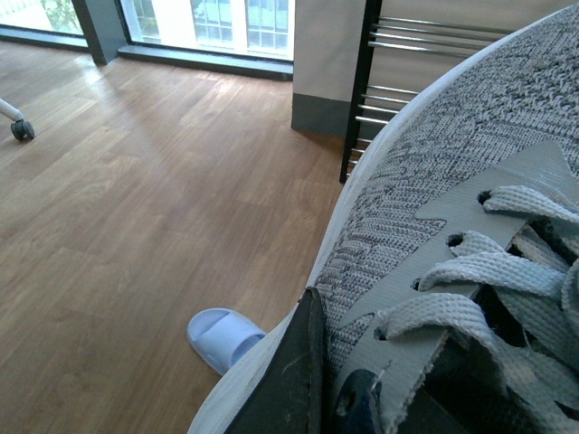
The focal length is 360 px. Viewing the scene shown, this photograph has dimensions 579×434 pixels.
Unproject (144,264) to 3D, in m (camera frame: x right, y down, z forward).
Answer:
(-0.289, 0.086, 0.719)

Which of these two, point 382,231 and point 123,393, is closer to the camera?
point 382,231

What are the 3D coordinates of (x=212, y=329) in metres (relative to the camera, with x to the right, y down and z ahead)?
(-0.126, 0.177, 0.590)

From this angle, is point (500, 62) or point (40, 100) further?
point (40, 100)

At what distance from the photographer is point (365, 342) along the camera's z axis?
0.245 feet

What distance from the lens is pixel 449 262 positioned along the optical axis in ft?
0.242

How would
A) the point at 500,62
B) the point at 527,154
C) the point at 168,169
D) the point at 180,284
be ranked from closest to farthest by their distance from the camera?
the point at 527,154, the point at 500,62, the point at 180,284, the point at 168,169

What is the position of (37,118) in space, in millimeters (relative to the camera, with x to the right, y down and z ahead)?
(-801, -327, 1138)

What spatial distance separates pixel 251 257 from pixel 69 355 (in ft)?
1.159

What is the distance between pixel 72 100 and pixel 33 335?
2.997 feet

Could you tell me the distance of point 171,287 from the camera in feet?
2.237

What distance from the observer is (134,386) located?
554mm

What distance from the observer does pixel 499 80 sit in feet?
0.364

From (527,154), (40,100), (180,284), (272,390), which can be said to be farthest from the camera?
(40,100)

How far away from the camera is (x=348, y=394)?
0.067 meters

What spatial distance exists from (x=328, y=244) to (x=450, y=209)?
5.2 cm

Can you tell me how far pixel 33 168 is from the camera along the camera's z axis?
3.130ft

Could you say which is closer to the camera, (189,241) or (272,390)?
(272,390)

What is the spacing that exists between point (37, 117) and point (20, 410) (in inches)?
37.64

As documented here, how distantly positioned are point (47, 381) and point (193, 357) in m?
0.225

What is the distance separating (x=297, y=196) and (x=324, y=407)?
803mm

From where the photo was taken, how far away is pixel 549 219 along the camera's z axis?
0.078 m

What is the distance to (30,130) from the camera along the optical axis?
3.500 ft
